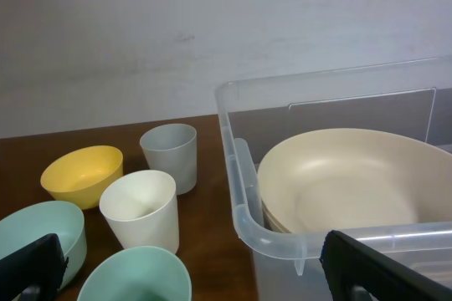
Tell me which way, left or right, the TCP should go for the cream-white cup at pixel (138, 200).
left
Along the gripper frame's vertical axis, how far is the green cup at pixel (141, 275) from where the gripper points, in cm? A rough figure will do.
11 down
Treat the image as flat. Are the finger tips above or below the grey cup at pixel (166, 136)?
below
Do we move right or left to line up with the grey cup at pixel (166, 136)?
left
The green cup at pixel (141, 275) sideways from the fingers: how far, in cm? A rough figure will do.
4 to the left
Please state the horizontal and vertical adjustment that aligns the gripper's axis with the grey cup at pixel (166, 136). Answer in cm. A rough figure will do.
4 to the left / 8 down
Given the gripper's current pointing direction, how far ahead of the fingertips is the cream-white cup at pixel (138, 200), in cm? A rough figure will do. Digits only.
18
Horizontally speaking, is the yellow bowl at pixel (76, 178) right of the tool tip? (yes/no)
no
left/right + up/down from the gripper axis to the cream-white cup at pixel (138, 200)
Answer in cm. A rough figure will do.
7 to the left / 11 down
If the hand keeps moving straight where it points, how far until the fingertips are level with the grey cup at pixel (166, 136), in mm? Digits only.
295
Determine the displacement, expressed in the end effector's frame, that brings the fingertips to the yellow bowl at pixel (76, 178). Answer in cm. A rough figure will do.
20 to the left / 16 down / 31 forward
